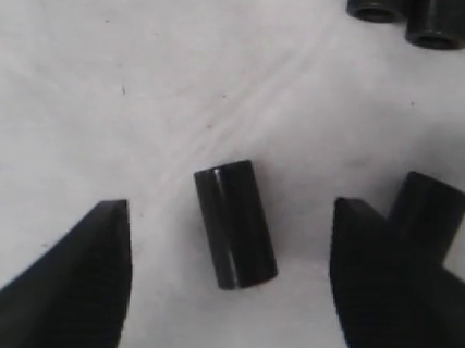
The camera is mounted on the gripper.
What is the length of the sleeve @ (x=235, y=233) at its widest or tallest, whichever is longer in m? Answer in JSON.

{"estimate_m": 0.033}

Determine the physical width of the sleeve @ (x=235, y=233). (in m) Answer in JSON.

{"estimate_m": 0.017}

Depth to the sleeve @ (x=235, y=233), please. (in m) Answer in JSON.

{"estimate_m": 0.149}

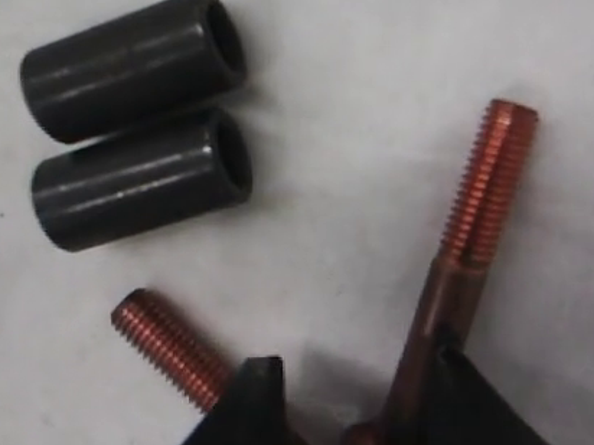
What is the length of the paired sleeves @ (x=142, y=180) at its widest or tallest, whichever is longer in m? Answer in JSON.

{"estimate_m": 0.037}

Determine the physical width of the paired sleeves @ (x=142, y=180). (in m) Answer in JSON.

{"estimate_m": 0.017}

Depth to the paired sleeves @ (x=142, y=180), please. (in m) Answer in JSON.

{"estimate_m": 0.118}

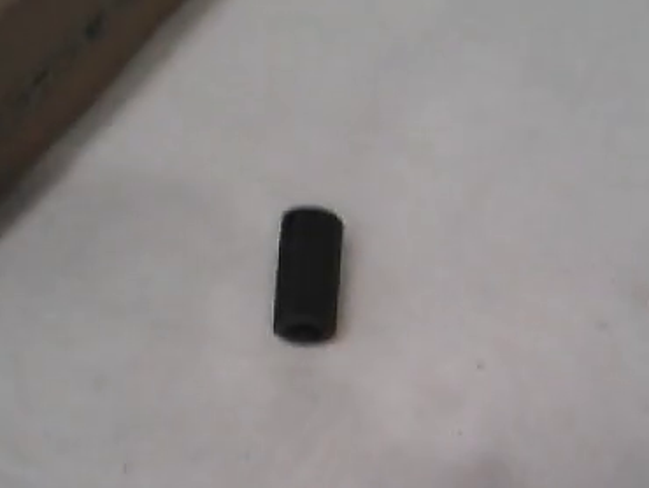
What is the length of the single black sleeve @ (x=309, y=276) at its widest or tallest, whichever is longer in m? Answer in JSON.

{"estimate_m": 0.039}

Determine the physical width of the single black sleeve @ (x=309, y=276). (in m) Answer in JSON.

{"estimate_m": 0.018}

Depth to the single black sleeve @ (x=309, y=276), please. (in m) Answer in JSON.

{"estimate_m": 0.236}

